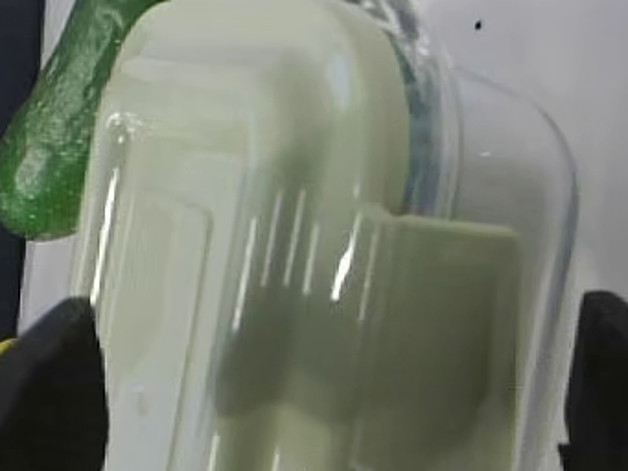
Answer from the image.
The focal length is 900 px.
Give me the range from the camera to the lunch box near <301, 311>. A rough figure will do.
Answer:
0.12 m.
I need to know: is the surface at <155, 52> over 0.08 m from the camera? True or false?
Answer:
True.
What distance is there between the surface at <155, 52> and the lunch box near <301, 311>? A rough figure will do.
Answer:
0.07 m.
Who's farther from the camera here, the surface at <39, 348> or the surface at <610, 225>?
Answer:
The surface at <610, 225>.
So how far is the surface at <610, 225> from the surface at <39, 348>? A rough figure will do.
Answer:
0.10 m.
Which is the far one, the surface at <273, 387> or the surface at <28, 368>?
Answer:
The surface at <273, 387>.
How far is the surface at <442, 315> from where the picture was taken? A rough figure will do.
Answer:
0.12 m.
